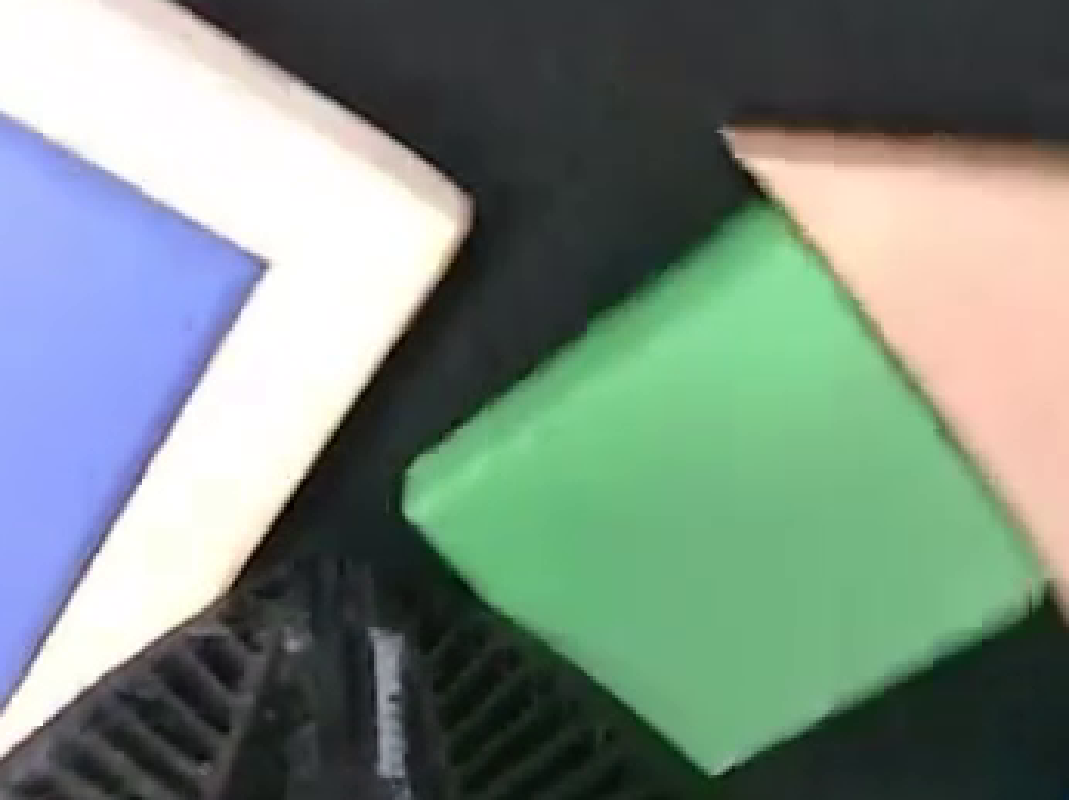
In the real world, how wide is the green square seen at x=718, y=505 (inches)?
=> 1.4 in.
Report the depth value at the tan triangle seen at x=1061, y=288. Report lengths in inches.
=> 4.0 in.
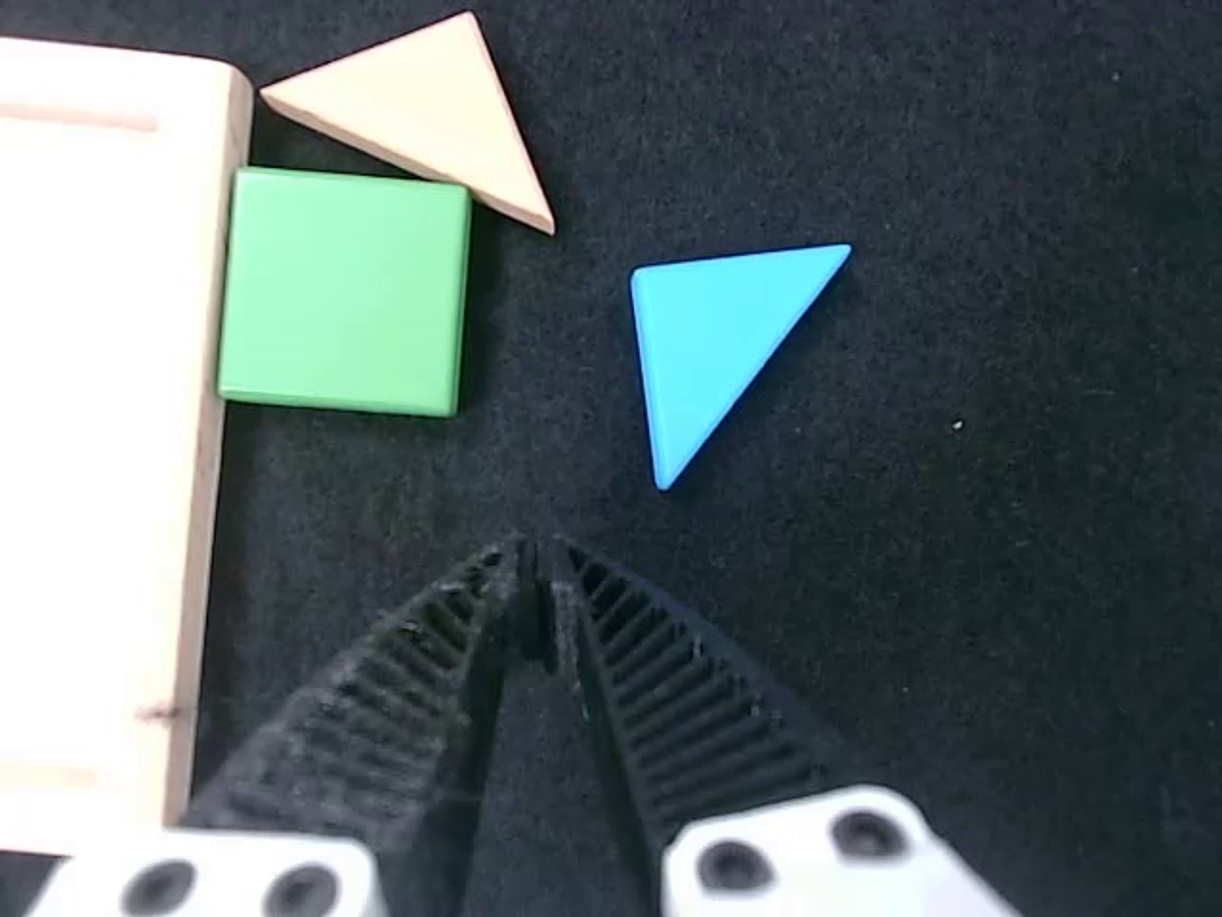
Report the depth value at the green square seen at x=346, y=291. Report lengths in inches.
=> 5.3 in.
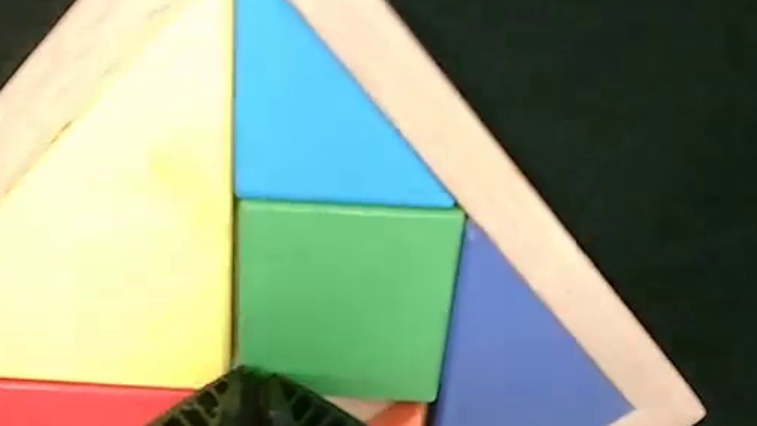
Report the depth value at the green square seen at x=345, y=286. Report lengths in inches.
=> 4.9 in.
